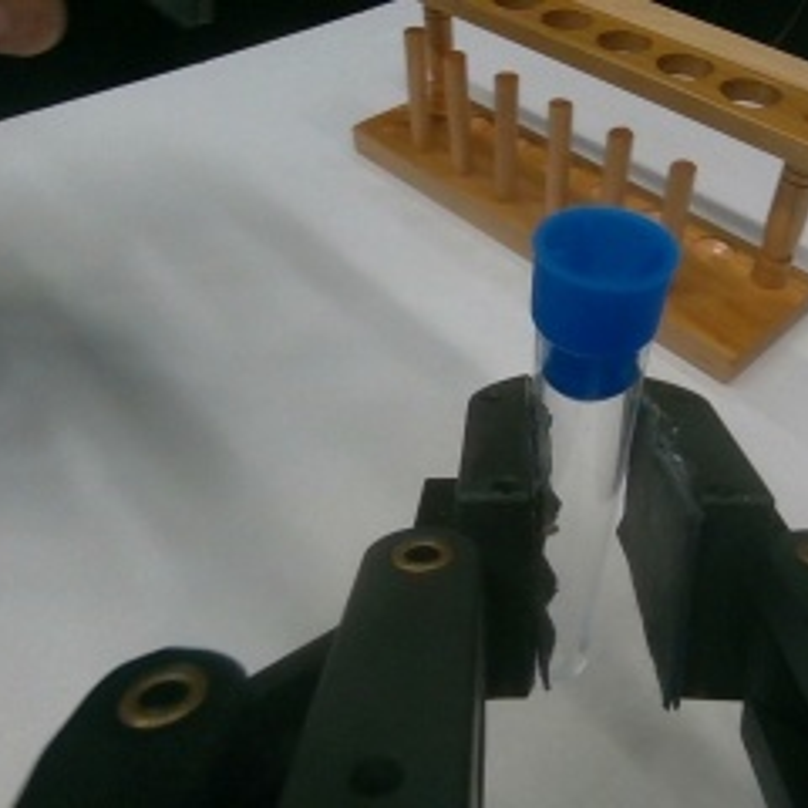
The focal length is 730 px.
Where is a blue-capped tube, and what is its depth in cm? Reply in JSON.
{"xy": [607, 254], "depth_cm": 6.8}
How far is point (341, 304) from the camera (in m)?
0.315
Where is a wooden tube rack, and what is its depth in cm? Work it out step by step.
Position in the image: (503, 173)
Edges: (404, 53), (793, 247)
Size in the image = sqrt((793 - 404)^2 + (247 - 53)^2) = 435 px
Physical size ≈ 19.3 cm
Distance from the camera = focal length * physical size / size in the image = 730 * 19.3 / 435 = 32.4 cm
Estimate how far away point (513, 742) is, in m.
0.197
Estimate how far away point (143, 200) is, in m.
0.364
